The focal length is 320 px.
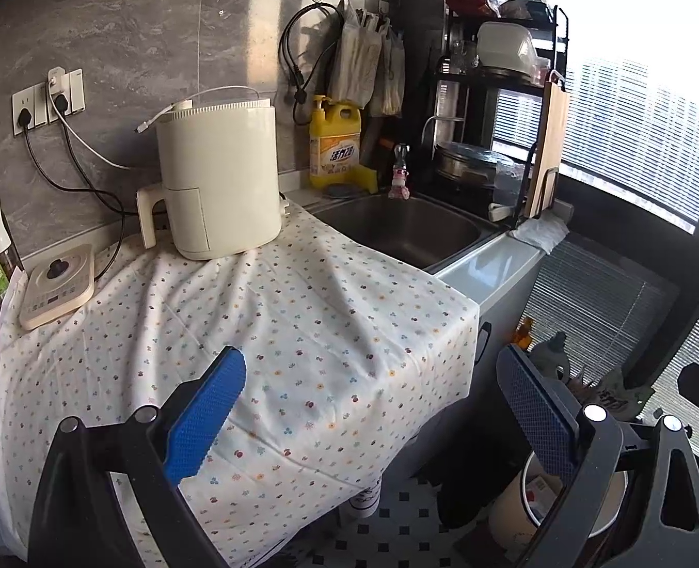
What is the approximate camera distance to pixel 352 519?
0.887m

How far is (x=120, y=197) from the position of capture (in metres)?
0.535

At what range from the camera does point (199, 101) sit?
1.801 feet

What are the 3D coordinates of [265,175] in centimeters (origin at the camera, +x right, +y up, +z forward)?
(-14.0, 17.5, 48.7)

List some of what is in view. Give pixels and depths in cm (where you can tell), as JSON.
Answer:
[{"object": "small white cooker", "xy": [58, 285]}, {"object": "yellow detergent jug", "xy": [334, 143], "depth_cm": 74.1}, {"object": "sink", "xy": [406, 229], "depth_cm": 81.6}, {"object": "dotted tablecloth", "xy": [277, 332], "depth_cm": 38.4}, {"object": "cream air fryer", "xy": [218, 177], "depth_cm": 43.5}]

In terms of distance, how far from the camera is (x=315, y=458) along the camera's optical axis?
0.964 ft

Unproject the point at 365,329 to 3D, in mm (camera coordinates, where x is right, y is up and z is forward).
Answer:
(19, -55, 380)

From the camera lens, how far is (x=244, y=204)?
1.587 ft

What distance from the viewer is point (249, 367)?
33.7 cm

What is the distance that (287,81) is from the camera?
2.128ft

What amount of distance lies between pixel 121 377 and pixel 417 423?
0.402m

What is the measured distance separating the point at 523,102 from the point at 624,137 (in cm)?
32.4

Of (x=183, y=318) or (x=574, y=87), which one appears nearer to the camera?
(x=183, y=318)

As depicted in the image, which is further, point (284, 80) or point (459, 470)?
point (459, 470)

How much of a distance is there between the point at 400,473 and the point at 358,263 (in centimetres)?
69.7

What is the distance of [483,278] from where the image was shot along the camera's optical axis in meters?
0.492

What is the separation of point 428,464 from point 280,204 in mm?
1079

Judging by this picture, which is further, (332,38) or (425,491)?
(425,491)
